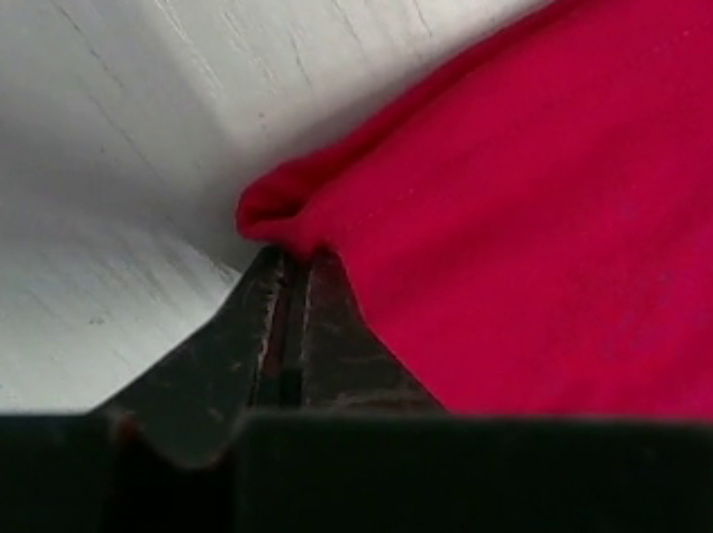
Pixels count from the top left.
What distance is there between the spot at pixel 576,394 and the spot at pixel 318,158?
A) 34 millimetres B) 59 millimetres C) 101 millimetres

C) 101 millimetres

How far do you reckon the spot at pixel 147,385 is from the spot at pixel 585,297?
A) 422 millimetres B) 118 millimetres C) 63 millimetres D) 224 millimetres

B) 118 millimetres

what is distance of the spot at pixel 576,394 to the camera
A) 98 millimetres B) 208 millimetres

B) 208 millimetres

Say how much deeper the spot at pixel 318,158 sits than the spot at pixel 43,16.
A) 29 millimetres B) 104 millimetres C) 55 millimetres D) 196 millimetres

A) 29 millimetres

Need the farther of the spot at pixel 97,372 and the spot at pixel 113,156 from the camera.
A) the spot at pixel 113,156 B) the spot at pixel 97,372

B) the spot at pixel 97,372

which of the spot at pixel 585,297 and the spot at pixel 147,385 does the camera see from farther away
A) the spot at pixel 585,297 B) the spot at pixel 147,385

A) the spot at pixel 585,297

